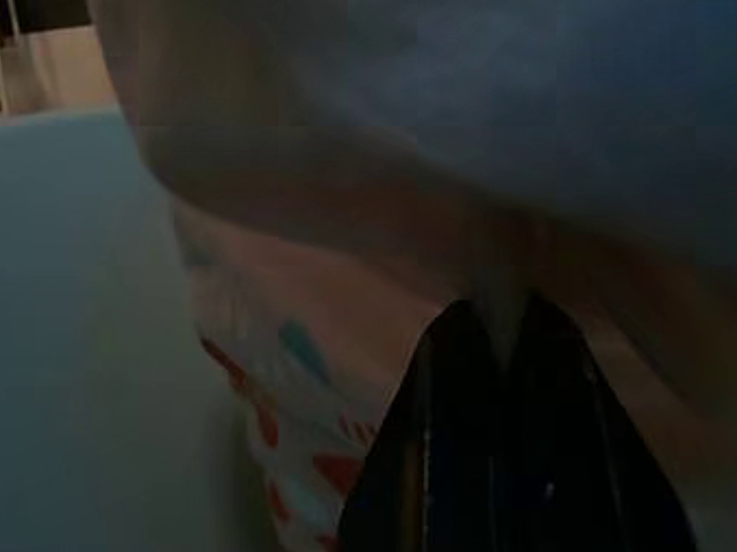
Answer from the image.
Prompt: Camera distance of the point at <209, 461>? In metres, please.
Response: About 0.341 m.

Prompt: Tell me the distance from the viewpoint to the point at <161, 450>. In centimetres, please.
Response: Its depth is about 32.6 cm.

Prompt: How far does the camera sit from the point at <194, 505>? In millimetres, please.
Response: 334 mm or so.

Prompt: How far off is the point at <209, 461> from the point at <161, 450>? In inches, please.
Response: ~0.9 in

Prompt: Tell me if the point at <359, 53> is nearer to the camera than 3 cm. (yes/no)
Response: No

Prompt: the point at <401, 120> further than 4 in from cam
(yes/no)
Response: No

